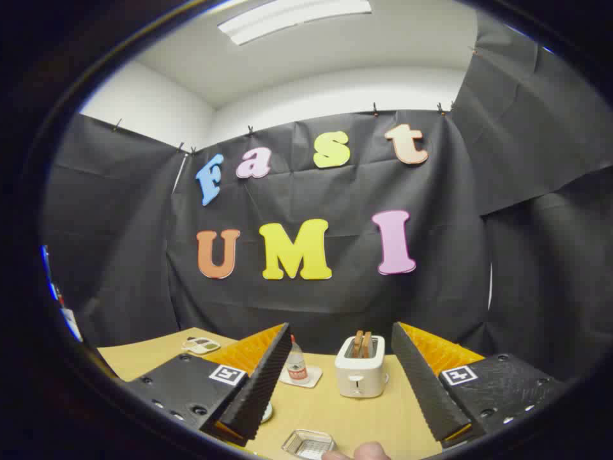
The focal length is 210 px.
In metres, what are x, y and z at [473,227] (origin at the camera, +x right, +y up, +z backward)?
(0.674, 0.017, -0.639)

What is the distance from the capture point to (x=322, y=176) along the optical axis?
0.952 m

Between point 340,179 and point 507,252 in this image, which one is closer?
point 507,252

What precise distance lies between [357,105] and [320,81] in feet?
2.177

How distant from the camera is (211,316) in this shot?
99.2cm

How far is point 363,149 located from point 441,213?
0.517 metres

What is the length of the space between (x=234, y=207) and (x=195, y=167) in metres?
0.621

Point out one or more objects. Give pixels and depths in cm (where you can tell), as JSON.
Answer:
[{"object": "small shiny wire container", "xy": [309, 443]}, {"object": "small flat tray", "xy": [200, 345], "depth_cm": 70.0}, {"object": "white toaster", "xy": [360, 374], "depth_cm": 35.1}, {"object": "small bottle", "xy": [296, 365], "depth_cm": 46.1}, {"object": "wooden table", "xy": [372, 415]}]

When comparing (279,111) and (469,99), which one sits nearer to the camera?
(469,99)

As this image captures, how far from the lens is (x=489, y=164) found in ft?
1.706

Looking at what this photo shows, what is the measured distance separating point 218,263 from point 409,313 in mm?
988

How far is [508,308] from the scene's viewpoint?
0.400 m

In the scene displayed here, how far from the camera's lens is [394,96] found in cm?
96.5

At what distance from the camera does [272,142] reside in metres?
1.098

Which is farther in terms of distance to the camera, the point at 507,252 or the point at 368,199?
the point at 368,199

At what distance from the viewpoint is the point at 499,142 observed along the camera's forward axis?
420 millimetres

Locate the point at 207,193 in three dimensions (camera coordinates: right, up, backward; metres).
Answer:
(-0.634, 0.256, -1.176)

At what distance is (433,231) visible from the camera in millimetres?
733
